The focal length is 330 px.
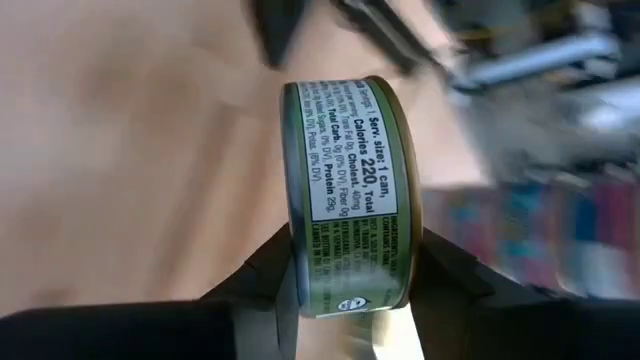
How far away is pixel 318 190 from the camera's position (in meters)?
0.079

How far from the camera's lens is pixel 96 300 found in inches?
10.11

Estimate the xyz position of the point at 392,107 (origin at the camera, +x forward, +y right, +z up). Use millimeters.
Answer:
(89, 18, 20)

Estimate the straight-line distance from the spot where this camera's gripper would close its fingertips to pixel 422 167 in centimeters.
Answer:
48.3

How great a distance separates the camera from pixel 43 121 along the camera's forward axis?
0.789 ft

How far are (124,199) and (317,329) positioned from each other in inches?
10.44

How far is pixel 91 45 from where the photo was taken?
0.860ft

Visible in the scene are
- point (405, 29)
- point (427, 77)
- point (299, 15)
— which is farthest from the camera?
point (427, 77)

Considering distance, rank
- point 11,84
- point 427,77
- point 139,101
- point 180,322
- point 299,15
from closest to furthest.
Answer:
point 180,322 < point 299,15 < point 11,84 < point 139,101 < point 427,77

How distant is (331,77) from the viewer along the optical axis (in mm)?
435

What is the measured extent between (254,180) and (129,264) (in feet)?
0.459

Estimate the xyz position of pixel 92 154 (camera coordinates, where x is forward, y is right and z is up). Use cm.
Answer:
(25.9, -18.9, 2.1)

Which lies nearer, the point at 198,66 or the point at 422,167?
the point at 198,66

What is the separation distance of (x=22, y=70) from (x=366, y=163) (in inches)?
11.35

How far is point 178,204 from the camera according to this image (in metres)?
0.301

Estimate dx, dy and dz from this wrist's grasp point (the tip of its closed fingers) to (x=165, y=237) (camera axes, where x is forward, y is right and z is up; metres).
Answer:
(0.184, -0.157, -0.033)

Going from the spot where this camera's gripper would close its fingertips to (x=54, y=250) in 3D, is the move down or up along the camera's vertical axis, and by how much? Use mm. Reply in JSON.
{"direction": "down", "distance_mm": 34}

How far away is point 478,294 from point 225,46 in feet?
1.145

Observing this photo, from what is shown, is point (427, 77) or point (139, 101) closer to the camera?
point (139, 101)

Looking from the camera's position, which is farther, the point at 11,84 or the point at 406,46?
the point at 406,46

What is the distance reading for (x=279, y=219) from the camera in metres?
0.373

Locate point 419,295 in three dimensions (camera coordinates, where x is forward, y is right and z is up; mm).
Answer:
(86, 25, -31)

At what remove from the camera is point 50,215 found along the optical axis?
24.1cm

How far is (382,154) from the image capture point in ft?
0.271

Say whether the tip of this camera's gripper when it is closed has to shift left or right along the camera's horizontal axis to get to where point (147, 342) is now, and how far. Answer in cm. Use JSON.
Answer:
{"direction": "left", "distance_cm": 3.1}

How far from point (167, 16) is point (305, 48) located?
0.534 feet

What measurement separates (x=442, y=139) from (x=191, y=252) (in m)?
0.487
